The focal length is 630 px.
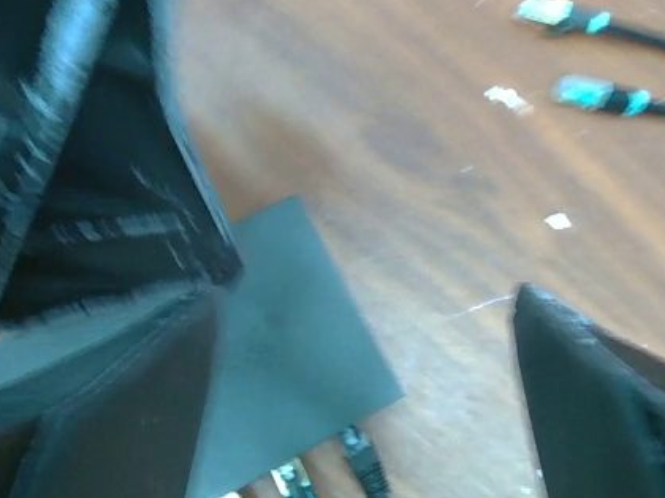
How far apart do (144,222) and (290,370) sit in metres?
0.129

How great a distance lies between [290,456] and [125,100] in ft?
0.577

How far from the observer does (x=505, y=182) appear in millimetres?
308

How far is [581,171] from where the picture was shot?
0.310 metres

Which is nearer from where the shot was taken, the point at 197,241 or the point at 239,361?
the point at 197,241

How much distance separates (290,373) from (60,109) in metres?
0.168

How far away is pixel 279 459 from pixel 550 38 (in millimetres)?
250

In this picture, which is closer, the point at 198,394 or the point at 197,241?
the point at 198,394

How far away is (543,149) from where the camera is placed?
31.2 cm

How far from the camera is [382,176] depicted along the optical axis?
30.6cm

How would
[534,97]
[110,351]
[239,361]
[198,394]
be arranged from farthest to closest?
1. [534,97]
2. [239,361]
3. [198,394]
4. [110,351]

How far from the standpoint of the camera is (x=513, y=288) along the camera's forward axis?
0.299 m

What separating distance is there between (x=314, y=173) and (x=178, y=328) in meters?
0.191

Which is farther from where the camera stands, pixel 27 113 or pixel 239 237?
pixel 239 237

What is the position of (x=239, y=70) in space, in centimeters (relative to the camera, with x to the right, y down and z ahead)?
(-4.6, -9.0, 31.2)

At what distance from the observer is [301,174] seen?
30.4cm

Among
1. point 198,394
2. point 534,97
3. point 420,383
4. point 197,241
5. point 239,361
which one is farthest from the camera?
point 534,97

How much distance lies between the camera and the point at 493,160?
310 millimetres

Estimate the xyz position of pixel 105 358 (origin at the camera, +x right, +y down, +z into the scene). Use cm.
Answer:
(-3.6, 1.7, 10.3)

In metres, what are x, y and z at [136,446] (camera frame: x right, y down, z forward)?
(-0.031, 0.032, 0.102)

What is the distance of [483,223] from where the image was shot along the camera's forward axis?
30.4cm

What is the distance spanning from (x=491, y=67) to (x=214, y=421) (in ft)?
0.718

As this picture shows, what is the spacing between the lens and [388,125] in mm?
310
